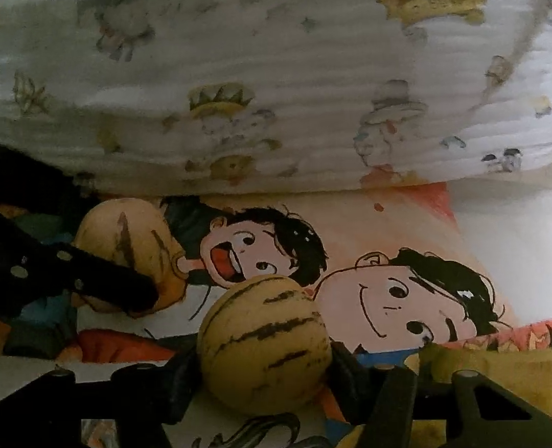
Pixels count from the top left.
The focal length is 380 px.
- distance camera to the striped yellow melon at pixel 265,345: 11.3 cm.
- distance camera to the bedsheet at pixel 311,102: 21.1 cm.
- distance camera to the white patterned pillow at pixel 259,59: 19.5 cm.
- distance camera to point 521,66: 20.3 cm.
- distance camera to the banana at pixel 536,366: 12.8 cm.
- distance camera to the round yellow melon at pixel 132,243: 16.6 cm.
